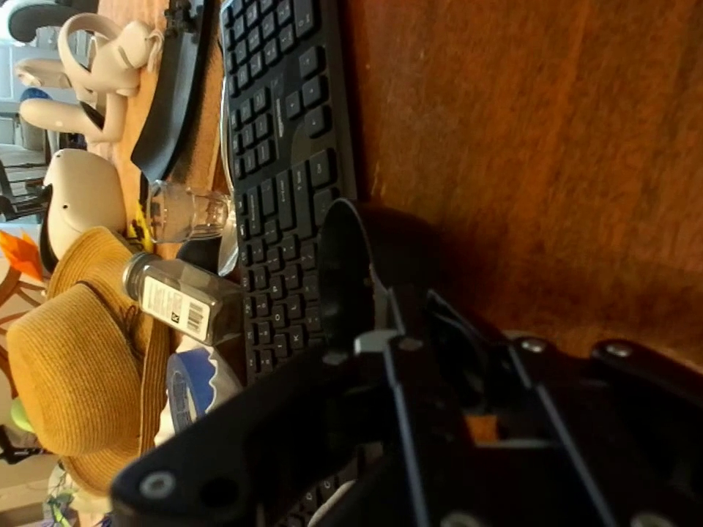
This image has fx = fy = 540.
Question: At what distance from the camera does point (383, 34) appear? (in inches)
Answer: Roughly 11.9 inches.

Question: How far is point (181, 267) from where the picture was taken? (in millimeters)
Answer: Roughly 444 millimeters.

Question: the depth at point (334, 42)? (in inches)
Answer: Roughly 12.6 inches.

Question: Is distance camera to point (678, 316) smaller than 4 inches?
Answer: No.

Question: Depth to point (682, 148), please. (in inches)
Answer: Roughly 7.1 inches.

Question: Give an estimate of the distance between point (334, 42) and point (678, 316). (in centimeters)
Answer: Roughly 23.4 centimeters.

